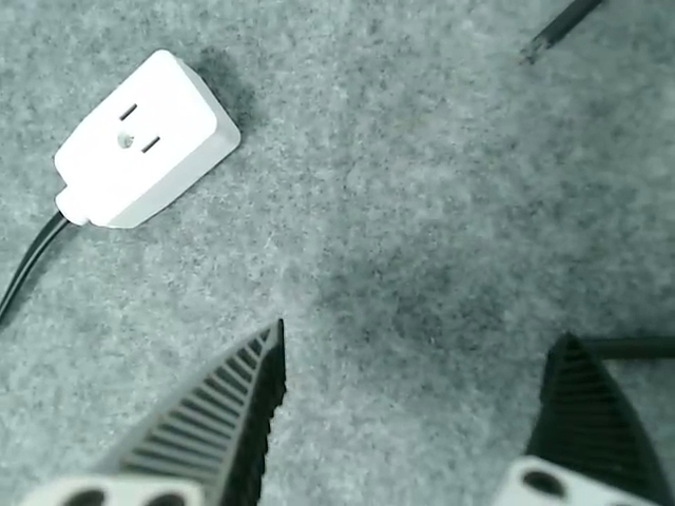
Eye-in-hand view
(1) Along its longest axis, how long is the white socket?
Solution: Somewhere around 4.8 cm.
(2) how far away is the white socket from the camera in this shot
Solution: 10.9 cm.
